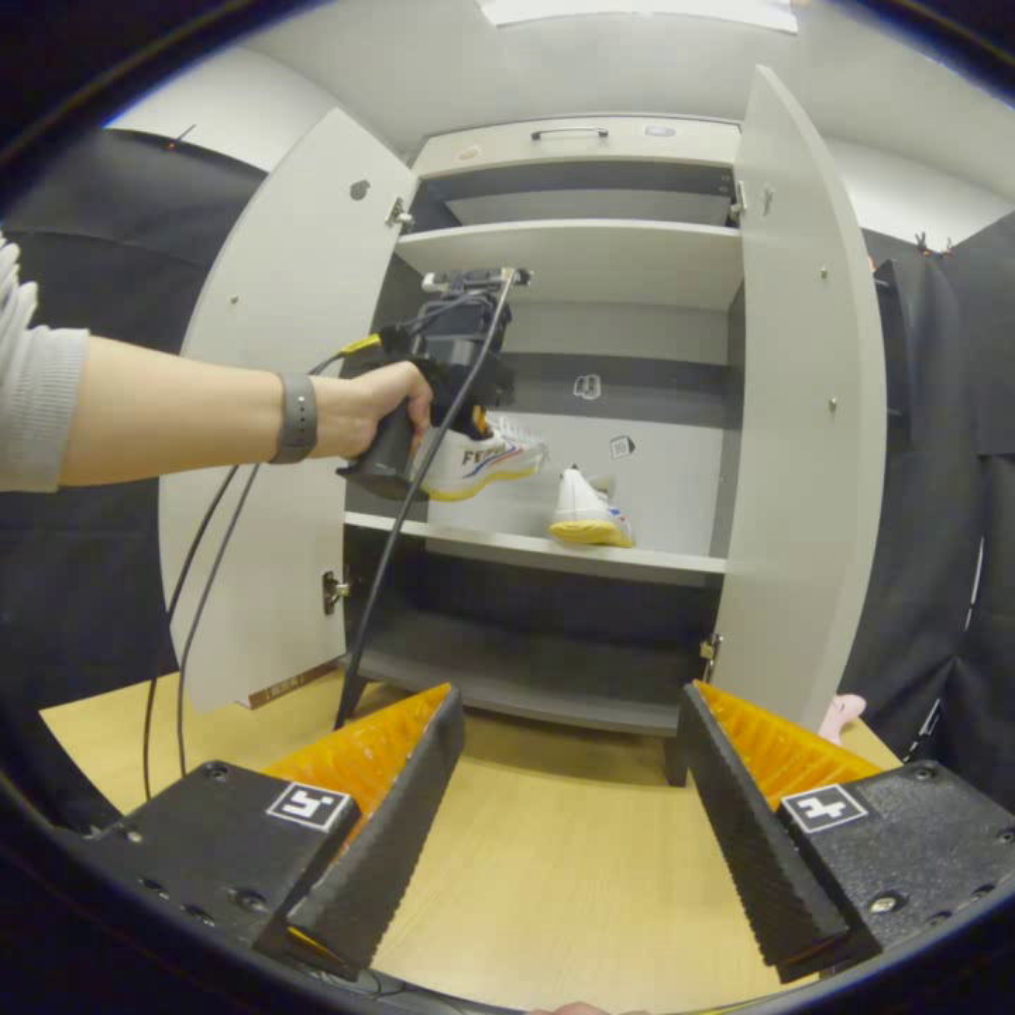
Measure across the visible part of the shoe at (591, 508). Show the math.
Physical span ≈ 7.8 cm
Edge pixels: (557, 500), (627, 518)
Span in pixels = sqrt((627 - 557)^2 + (518 - 500)^2) = 72 px
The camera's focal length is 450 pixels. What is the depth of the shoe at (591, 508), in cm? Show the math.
Depth = focal length * physical span / span in pixels = 450 * 7.8 / 72 = 48.8 cm
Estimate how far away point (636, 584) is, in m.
0.69
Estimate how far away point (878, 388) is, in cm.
18.1
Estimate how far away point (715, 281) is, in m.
0.57
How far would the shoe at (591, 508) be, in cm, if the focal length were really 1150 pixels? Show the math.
Depth = focal length * physical span / span in pixels = 1150 * 7.8 / 72 = 124.6 cm
